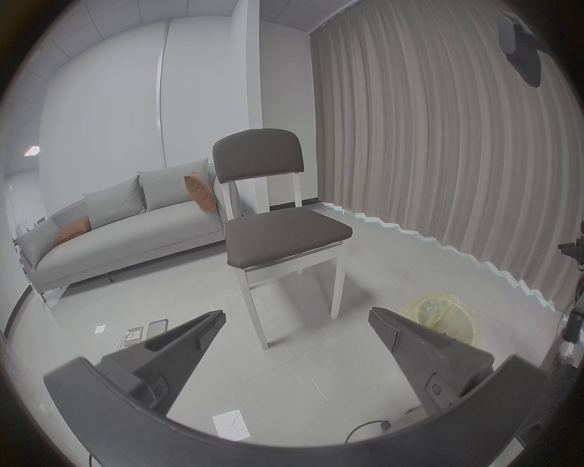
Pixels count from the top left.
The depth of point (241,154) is 58.3 cm.
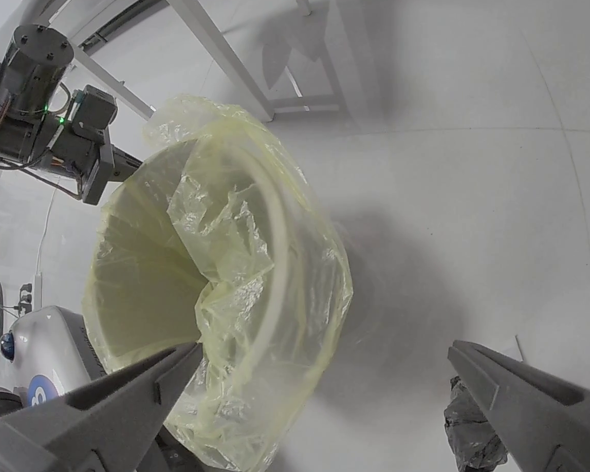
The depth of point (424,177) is 37.4 cm.
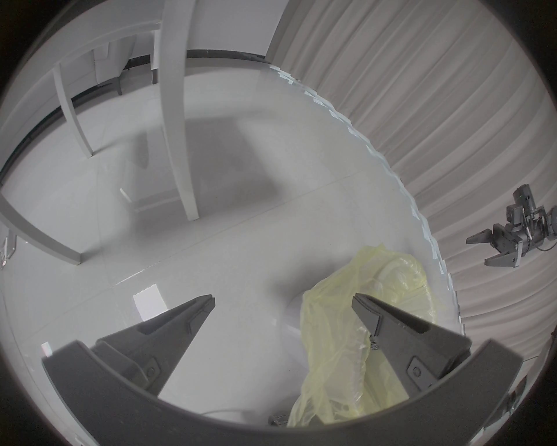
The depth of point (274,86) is 89.8 cm.
